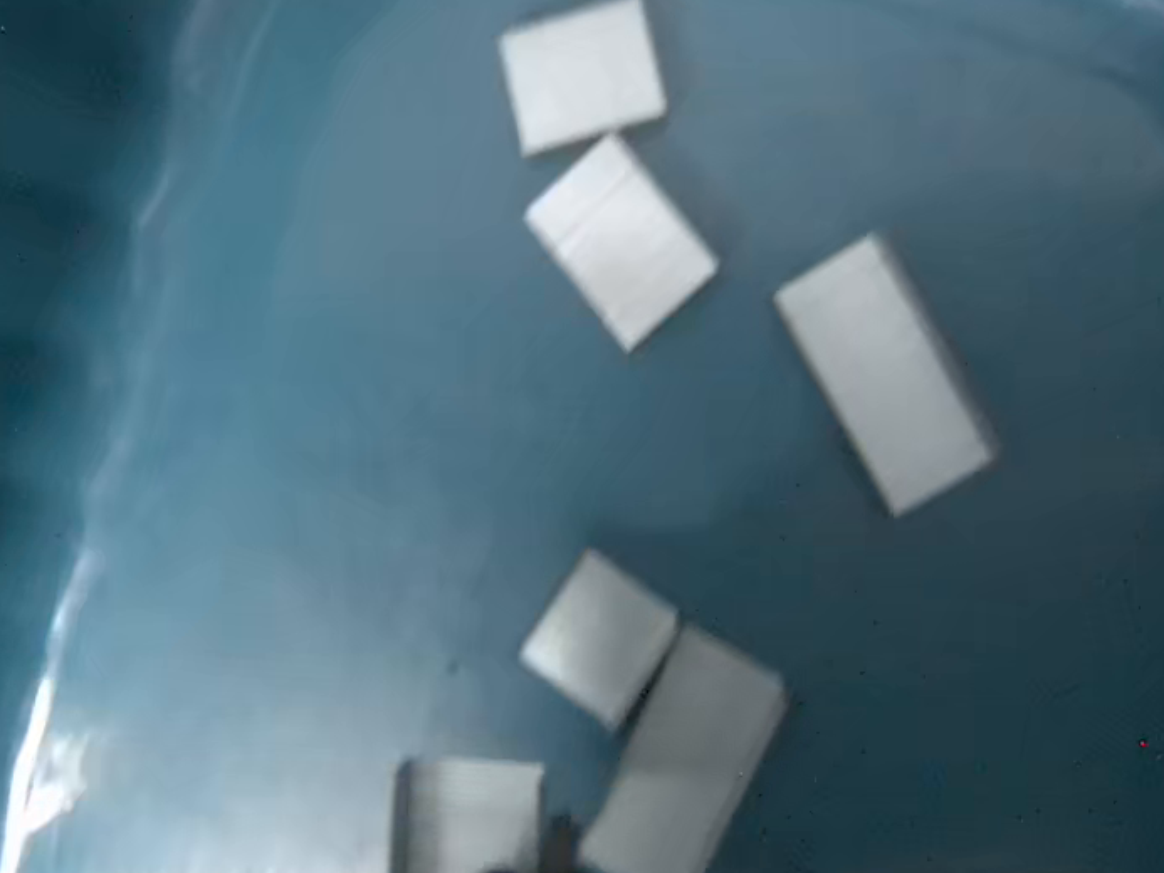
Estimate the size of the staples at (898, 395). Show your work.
True size ~ 2.6 cm
Opposite edges: (823, 260), (950, 487)
Size in pixels = sqrt((950 - 823)**2 + (487 - 260)**2) = 260 px
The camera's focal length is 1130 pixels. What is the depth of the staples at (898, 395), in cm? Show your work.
Depth = focal length * true size / size in pixels = 1130 * 2.6 / 260 = 11.3 cm
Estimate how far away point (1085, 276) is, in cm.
11.9
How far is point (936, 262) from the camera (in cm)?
12.2
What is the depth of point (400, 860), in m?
0.127
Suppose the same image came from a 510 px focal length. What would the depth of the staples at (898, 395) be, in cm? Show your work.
Depth = focal length * true size / size in pixels = 510 * 2.6 / 260 = 5.1 cm
